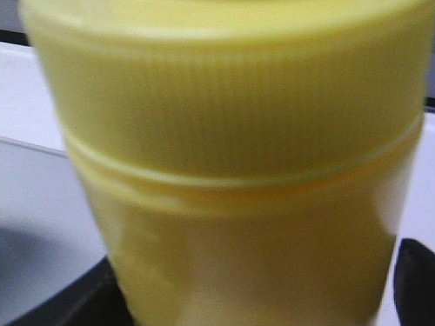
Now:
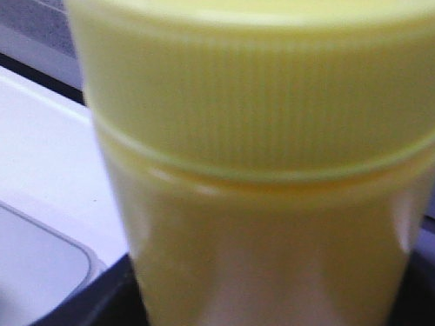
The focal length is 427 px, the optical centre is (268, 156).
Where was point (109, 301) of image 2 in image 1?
on the gripper
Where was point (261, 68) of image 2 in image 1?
moved
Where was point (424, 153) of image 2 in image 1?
moved
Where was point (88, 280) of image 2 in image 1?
hidden
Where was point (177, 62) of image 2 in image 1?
moved
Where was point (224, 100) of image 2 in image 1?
moved
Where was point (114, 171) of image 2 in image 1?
moved
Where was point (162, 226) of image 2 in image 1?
moved
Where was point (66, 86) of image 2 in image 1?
hidden
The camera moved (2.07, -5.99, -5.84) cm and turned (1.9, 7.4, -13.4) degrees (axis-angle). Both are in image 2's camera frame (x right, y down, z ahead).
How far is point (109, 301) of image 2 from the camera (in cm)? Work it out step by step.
Match in image 1: it moves with the camera, so can't triangulate
Estimated depth ≈ 7.7 cm
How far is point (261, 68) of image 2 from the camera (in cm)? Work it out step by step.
Match in image 1: it moved, so can't triangulate
Estimated depth ≈ 4.6 cm
